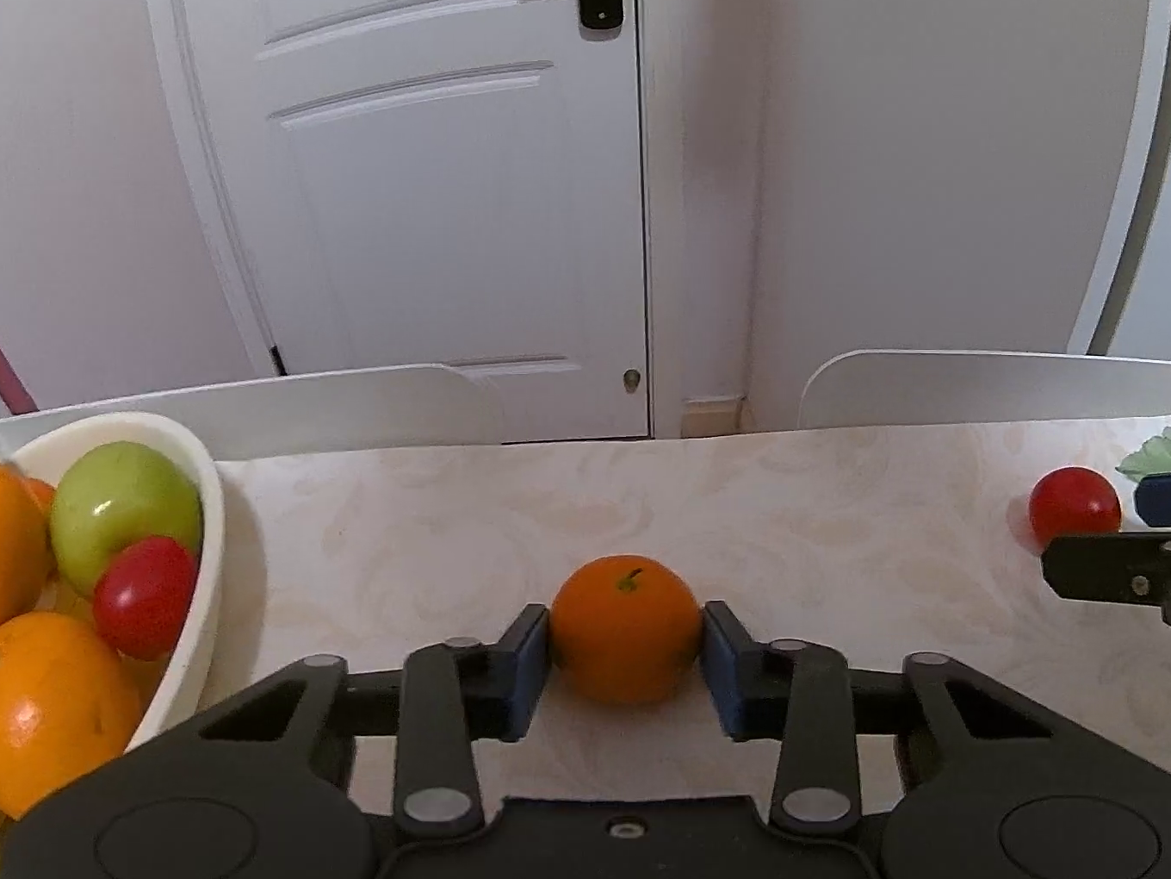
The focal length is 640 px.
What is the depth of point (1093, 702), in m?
0.140
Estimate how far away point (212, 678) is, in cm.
15.5
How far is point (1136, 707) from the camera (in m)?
0.136
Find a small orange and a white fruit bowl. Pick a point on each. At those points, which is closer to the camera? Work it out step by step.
Small orange: at (624, 629), depth ≈ 13.1 cm
White fruit bowl: at (198, 557), depth ≈ 15.5 cm
Depths: 13.1 < 15.5
Closer to the camera: small orange
